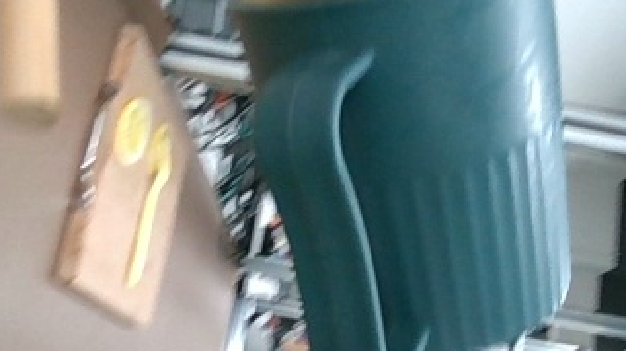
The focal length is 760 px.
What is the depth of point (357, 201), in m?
0.173
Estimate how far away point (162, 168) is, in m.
0.847
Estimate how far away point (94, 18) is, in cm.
60.9
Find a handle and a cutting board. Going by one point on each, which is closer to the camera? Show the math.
Handle: at (297, 141), depth: about 15.6 cm
Cutting board: at (137, 145), depth: about 72.5 cm
Depths: 15.6 < 72.5
Closer: handle
